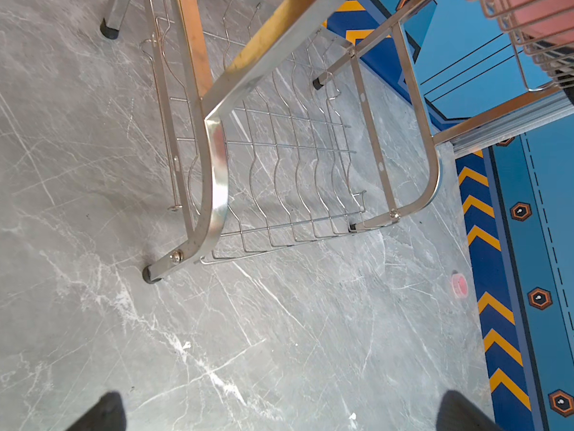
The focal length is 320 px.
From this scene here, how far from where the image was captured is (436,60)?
27.86 inches

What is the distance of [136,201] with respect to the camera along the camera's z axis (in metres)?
0.298

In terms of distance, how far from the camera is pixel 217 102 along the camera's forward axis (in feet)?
0.572

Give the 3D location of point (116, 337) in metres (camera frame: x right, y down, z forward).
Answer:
(-0.140, 0.093, 0.260)

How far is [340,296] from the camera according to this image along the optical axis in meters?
0.447

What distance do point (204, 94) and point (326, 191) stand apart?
1.031 ft

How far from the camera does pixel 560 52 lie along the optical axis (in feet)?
0.669

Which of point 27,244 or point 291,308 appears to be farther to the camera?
point 291,308

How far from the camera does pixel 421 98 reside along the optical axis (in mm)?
406

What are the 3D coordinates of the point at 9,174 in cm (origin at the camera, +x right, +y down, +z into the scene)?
(-20.9, -2.9, 24.2)

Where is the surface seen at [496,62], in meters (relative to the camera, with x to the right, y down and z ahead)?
(0.450, -0.306, 0.707)

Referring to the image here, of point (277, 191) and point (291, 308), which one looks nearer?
point (291, 308)

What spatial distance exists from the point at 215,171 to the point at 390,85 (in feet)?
2.294

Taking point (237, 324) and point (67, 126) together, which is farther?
point (237, 324)

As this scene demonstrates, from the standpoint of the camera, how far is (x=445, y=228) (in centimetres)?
73.0

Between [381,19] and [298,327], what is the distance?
55.5 cm

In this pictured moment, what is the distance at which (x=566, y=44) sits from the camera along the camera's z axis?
0.637 feet

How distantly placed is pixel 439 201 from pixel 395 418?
18.02 inches

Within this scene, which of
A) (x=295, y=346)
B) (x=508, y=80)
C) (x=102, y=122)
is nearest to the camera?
(x=102, y=122)

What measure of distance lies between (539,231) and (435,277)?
32.1 centimetres

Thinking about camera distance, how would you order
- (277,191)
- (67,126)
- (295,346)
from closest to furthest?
(67,126) < (295,346) < (277,191)

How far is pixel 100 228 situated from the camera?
273 mm

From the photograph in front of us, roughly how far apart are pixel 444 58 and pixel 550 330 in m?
0.590
